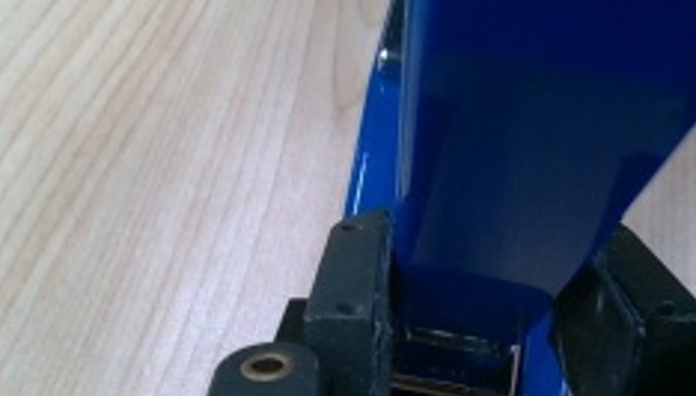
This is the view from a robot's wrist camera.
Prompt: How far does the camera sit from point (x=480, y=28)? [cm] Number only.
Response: 5.2

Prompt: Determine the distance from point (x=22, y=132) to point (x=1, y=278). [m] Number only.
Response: 0.039

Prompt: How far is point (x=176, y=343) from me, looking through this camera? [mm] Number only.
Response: 136

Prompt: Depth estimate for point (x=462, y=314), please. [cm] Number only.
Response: 9.4

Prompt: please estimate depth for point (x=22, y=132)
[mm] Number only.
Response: 166

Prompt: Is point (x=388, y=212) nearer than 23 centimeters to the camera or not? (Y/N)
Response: Y.

